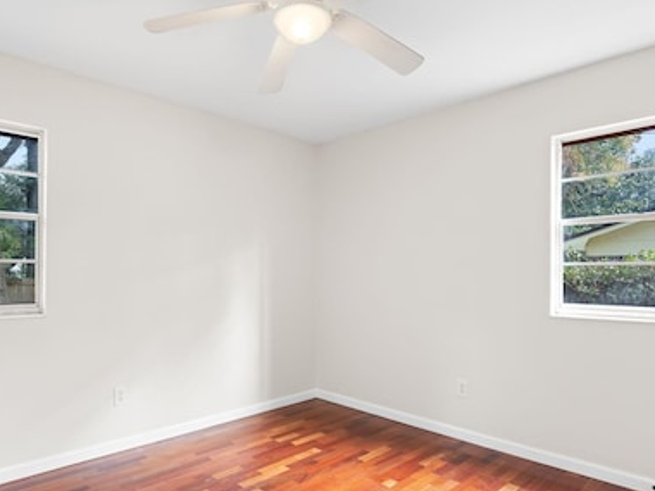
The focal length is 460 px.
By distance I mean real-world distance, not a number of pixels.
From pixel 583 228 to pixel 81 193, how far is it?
10.9 feet

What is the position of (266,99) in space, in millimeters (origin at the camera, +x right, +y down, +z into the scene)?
(-474, -1094, 3514)

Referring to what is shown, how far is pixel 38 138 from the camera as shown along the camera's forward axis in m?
2.88

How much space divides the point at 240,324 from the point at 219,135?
5.31 feet

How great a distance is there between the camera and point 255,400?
404 cm

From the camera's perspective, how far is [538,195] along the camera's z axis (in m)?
3.26

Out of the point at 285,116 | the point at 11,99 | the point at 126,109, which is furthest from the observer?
the point at 285,116

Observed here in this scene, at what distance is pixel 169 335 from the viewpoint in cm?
342

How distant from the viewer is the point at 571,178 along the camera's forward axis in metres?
3.24

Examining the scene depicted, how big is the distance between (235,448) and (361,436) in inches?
38.4

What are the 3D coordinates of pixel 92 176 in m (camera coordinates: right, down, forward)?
(-1.60, -0.46, 3.05)

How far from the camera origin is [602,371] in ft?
9.63

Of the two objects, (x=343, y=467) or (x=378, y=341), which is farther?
(x=378, y=341)

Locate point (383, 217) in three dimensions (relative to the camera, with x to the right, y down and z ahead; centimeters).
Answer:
(48, -23, 415)

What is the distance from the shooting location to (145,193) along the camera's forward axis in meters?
3.33

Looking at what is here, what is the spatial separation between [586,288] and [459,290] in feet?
2.72

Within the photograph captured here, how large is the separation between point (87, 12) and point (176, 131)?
127 cm

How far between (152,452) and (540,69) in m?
3.61

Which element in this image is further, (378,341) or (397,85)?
(378,341)

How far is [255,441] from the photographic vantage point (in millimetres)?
3321

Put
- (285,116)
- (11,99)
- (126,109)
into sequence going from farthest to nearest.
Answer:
1. (285,116)
2. (126,109)
3. (11,99)

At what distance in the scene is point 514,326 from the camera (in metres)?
3.33
